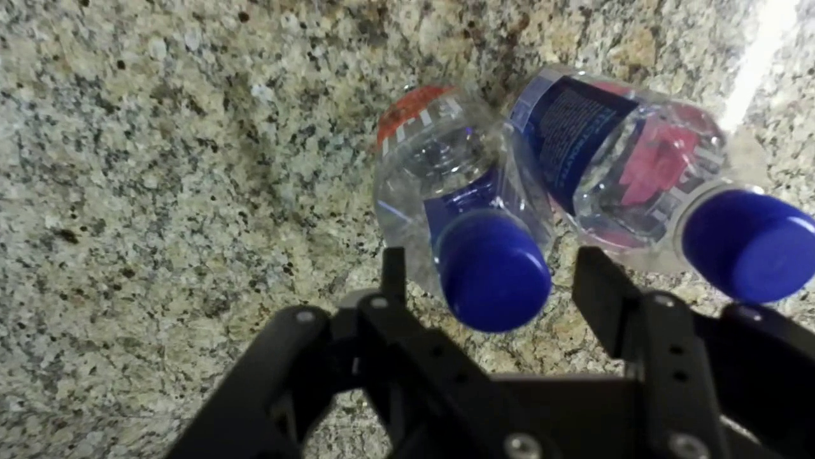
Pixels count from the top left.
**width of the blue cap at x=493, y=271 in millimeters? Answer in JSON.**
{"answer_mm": 29}

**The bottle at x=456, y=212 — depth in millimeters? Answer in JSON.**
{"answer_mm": 155}

